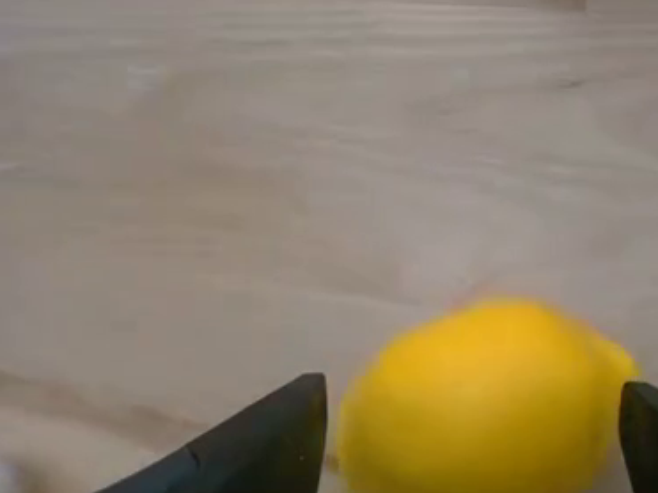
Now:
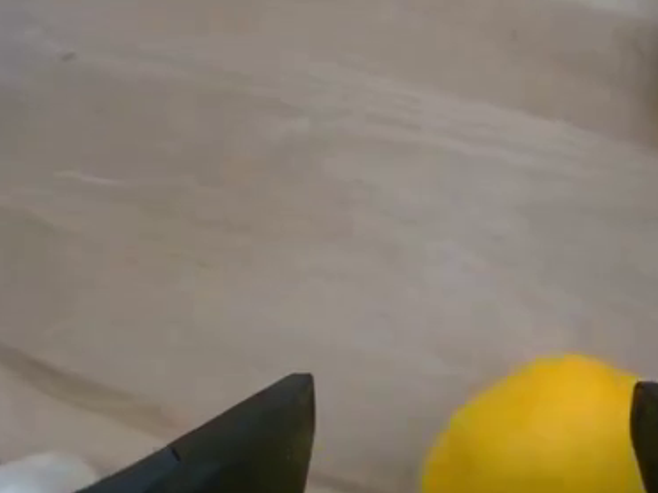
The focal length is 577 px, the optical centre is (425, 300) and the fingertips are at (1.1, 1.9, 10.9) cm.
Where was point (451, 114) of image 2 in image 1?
[320, 20]
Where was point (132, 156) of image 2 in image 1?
[10, 138]
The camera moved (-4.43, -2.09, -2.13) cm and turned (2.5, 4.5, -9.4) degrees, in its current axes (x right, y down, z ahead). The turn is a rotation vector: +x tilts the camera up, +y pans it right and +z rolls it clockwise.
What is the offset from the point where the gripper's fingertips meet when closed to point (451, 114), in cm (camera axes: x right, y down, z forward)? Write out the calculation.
In image 1: (320, 20)
Lens distortion: small
With the camera's turn undone = (320, 20) rotated by (-2.5, -4.5, 9.4) degrees = (320, 30)
Shift in x = 320 - 451 = -131 px
Pixels from centre = 320 - 425 = -105 px
Depth = (focal length * move right - pixels from centre * move ahead) / shift = (577 * (-4.43) - (-105) * (-2.13)) / (-131) = (-2556.11 - 223.65) / (-131) = -2779.76 / (-131) = 21.2 cm
Right of the camera = (x - centre x) * depth / focal length = (451 - 425) * 21.2 / 577 = 1.0 cm
Down from the camera = (y - centre y) * depth / focal length = (114 - 300) * 21.2 / 577 = -6.8 cm
From the fingertips = (right, down, depth) - fingertips = (1.0, -6.8, 21.2) - (1.1, 1.9, 10.9) = (-0.1, -8.7, 10.3) cm
Between the fingers? no
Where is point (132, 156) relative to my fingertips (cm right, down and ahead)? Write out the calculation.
In image 1: (10, 138)
Lens distortion: small
With the camera's turn undone = (10, 138) rotated by (-2.5, -4.5, 9.4) degrees = (-24, 84)
Shift in x = -24 - 132 = -156 px
Pixels from centre = -24 - 425 = -449 px
Depth = (focal length * move right - pixels from centre * move ahead) / shift = (577 * (-4.43) - (-449) * (-2.13)) / (-156) = (-2556.11 - 956.37) / (-156) = -3512.48 / (-156) = 22.5 cm
Right of the camera = (x - centre x) * depth / focal length = (132 - 425) * 22.5 / 577 = -11.4 cm
Down from the camera = (y - centre y) * depth / focal length = (156 - 300) * 22.5 / 577 = -5.6 cm
From the fingertips = (right, down, depth) - fingertips = (-11.4, -5.6, 22.5) - (1.1, 1.9, 10.9) = (-12.5, -7.5, 11.6) cm
Between the fingers? no
